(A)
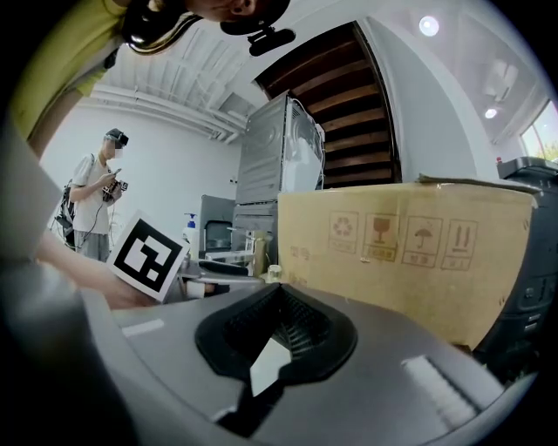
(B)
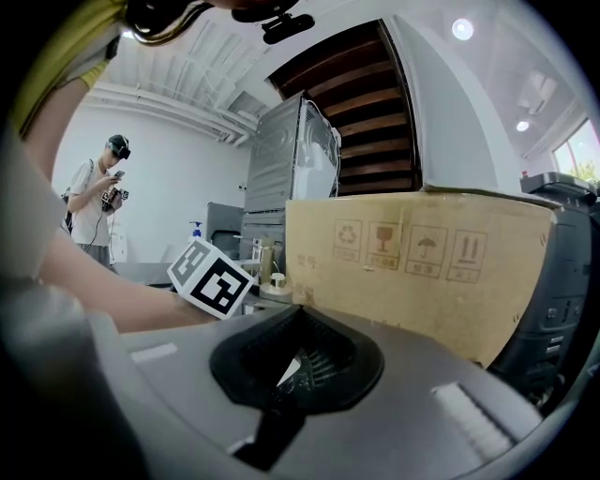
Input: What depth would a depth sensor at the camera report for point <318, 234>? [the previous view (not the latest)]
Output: Approximately 243 millimeters.
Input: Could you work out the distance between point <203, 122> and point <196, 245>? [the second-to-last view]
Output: Approximately 2117 millimeters.
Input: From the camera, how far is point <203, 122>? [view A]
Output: Approximately 1557 millimeters.
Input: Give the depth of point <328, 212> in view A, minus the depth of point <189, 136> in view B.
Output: -1261 millimeters.
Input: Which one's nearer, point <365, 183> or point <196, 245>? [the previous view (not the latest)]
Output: Point <196, 245>.
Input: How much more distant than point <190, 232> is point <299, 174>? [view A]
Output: Approximately 298 millimeters.
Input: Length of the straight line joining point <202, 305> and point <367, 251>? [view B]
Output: Approximately 233 millimeters.
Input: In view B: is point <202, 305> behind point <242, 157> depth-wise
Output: No.
